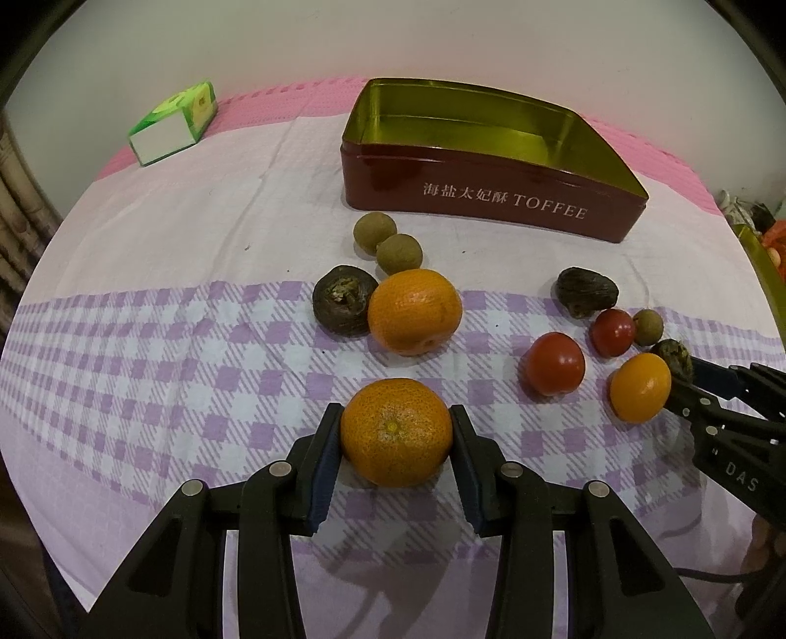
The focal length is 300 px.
Does the dark wrinkled fruit @ (342, 294) or the orange @ (397, 429) sit farther from the camera? Answer in JSON. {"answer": "dark wrinkled fruit"}
Where along the depth axis is the cloth @ (167, 353), counting from the camera? In cm, please. Answer in JSON. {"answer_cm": 14.2}
Measure the width of the orange @ (397, 429) from the image. In cm, please. Answer in JSON. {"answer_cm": 3.9}
